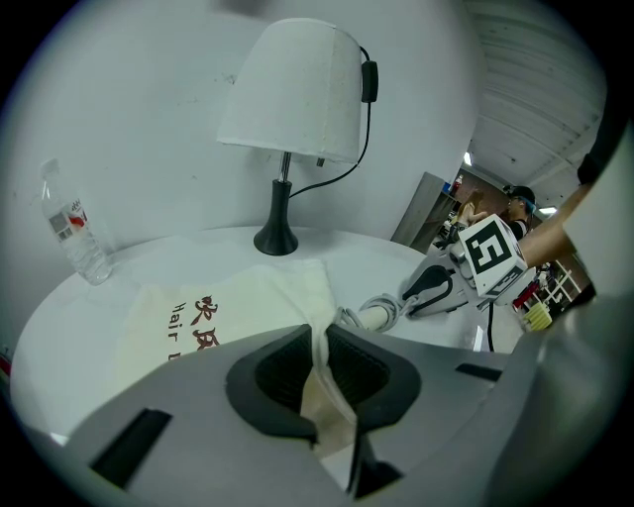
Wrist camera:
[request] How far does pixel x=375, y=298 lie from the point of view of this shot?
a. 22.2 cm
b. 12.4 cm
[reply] a.
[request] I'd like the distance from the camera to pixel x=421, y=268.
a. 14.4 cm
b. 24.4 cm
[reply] b.
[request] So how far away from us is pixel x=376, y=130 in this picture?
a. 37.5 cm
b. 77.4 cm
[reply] a.
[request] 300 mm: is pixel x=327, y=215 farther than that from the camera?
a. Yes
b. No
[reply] a.
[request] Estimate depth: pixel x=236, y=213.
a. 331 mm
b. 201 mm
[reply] a.
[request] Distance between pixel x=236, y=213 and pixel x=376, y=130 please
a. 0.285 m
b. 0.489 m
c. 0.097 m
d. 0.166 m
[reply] b.
